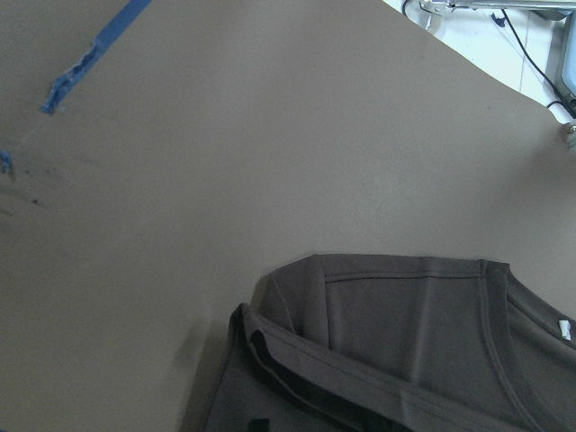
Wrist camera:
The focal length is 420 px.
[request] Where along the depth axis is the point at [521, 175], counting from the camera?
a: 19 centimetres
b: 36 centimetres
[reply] b
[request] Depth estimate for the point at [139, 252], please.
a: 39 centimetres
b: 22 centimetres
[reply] b
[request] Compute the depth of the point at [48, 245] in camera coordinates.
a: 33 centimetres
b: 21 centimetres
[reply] b
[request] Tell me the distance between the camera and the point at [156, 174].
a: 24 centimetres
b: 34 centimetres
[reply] a
